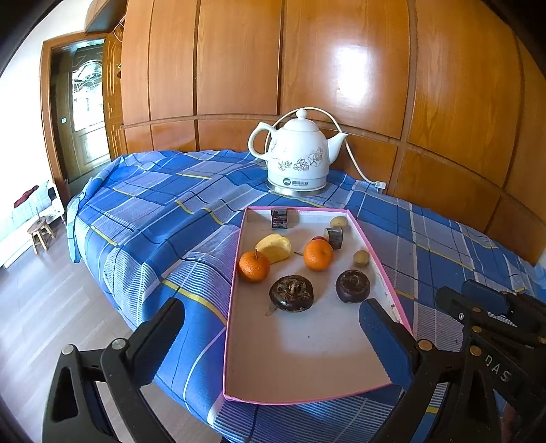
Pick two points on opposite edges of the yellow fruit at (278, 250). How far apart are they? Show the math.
Actual size ≈ 4.3 cm
Edges: (264, 237), (287, 258)
Size in the image = sqrt((287 - 264)^2 + (258 - 237)^2) = 31 px
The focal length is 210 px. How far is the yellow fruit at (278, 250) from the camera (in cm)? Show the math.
Depth = focal length * actual size / size in the image = 210 * 4.3 / 31 = 29.1 cm
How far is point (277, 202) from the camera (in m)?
0.44
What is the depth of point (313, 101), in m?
0.51
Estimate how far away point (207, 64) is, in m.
0.56
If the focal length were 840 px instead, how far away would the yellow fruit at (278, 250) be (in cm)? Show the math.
Depth = focal length * actual size / size in the image = 840 * 4.3 / 31 = 116.5 cm
